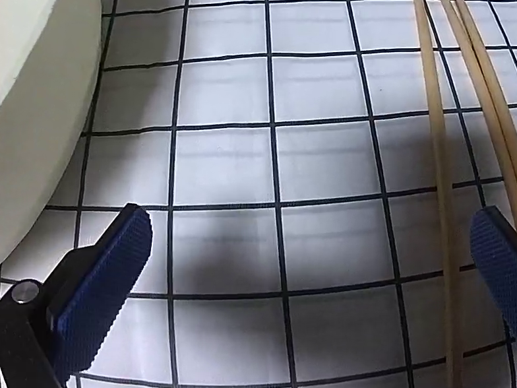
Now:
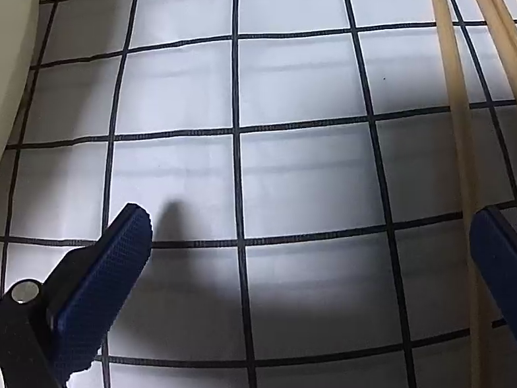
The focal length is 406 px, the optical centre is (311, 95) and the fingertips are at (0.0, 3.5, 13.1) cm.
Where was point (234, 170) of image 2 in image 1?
[271, 153]
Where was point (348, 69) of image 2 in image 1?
[354, 82]
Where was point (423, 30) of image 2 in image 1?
[411, 54]
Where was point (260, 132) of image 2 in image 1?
[290, 126]
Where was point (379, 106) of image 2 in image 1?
[377, 109]
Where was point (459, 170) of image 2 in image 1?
[435, 157]
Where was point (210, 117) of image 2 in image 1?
[253, 114]
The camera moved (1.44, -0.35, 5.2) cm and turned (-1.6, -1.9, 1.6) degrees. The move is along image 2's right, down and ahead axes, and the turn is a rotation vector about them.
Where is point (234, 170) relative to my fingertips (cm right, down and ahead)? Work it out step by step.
Match in image 1: (271, 153)
Lens distortion: small
With the camera's turn undone = (271, 153) rotated by (1.6, 1.9, -1.6) degrees = (286, 142)
Disparity in x = 286 - 234 = 52 px
Pixels from centre = 286 - 311 = -25 px
Depth = (focal length * move right - pixels from centre * move ahead) / disparity = (406 * 1.44 - (-25) * 5.2) / 52 = (584.64 - (-130)) / 52 = 714.64 / 52 = 13.7 cm
Right of the camera = (x - centre x) * depth / focal length = (234 - 311) * 13.7 / 406 = -2.6 cm
Down from the camera = (y - centre y) * depth / focal length = (170 - 95) * 13.7 / 406 = 2.5 cm
Offset = (right, down, depth) - fingertips = (-2.6, 2.5, 13.7) - (0.0, 3.5, 13.1) = (-2.6, -1.0, 0.6) cm
Is that point where the fingertips would close? maybe
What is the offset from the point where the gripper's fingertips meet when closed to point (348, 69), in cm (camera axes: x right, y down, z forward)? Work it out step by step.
Match in image 1: (354, 82)
Lens distortion: small
With the camera's turn undone = (354, 82) rotated by (1.6, 1.9, -1.6) degrees = (367, 69)
Disparity in x = 367 - 348 = 19 px
Pixels from centre = 367 - 311 = 56 px
Depth = (focal length * move right - pixels from centre * move ahead) / disparity = (406 * 1.44 - 56 * 5.2) / 19 = (584.64 - 291.2) / 19 = 293.44 / 19 = 15.4 cm
Right of the camera = (x - centre x) * depth / focal length = (348 - 311) * 15.4 / 406 = 1.4 cm
Down from the camera = (y - centre y) * depth / focal length = (69 - 95) * 15.4 / 406 = -1.0 cm
Offset = (right, down, depth) - fingertips = (1.4, -1.0, 15.4) - (0.0, 3.5, 13.1) = (1.4, -4.5, 2.3) cm
Is that point where the fingertips would close? no
